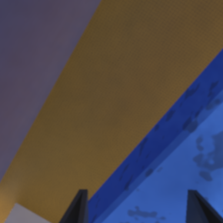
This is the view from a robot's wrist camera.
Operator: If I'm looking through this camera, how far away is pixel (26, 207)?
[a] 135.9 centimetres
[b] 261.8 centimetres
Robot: a
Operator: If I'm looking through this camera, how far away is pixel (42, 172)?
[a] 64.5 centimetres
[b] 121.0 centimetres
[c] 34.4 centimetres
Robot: b
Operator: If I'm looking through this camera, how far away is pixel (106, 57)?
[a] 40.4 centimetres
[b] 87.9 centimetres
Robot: b
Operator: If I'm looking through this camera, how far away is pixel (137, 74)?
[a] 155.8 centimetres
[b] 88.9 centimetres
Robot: b
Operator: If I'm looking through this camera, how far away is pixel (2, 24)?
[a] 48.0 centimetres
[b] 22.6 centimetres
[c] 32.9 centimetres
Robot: b
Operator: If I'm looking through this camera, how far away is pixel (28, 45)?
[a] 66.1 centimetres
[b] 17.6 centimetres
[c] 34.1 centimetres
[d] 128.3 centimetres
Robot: c
